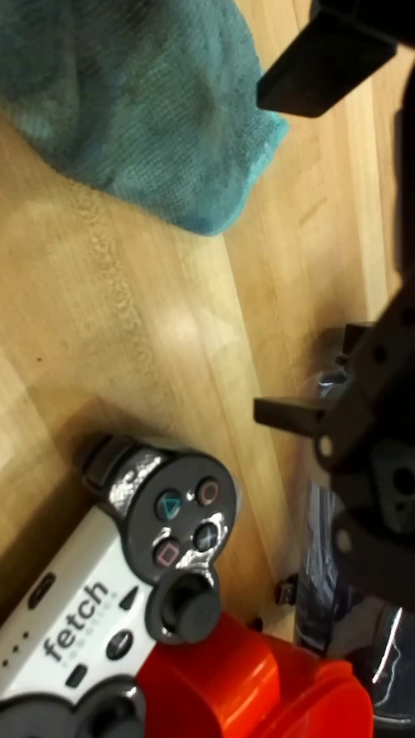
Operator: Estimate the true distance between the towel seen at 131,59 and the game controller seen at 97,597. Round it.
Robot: 0.17 m
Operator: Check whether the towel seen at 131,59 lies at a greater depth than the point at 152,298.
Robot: no
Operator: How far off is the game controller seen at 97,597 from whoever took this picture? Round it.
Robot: 0.17 m
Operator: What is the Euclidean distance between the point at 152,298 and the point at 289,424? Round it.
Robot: 0.10 m
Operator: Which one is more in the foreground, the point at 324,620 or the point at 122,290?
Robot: the point at 122,290
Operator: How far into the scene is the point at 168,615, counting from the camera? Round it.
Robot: 0.18 m
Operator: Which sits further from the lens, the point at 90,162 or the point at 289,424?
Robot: the point at 90,162
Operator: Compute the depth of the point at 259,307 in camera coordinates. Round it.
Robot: 0.25 m
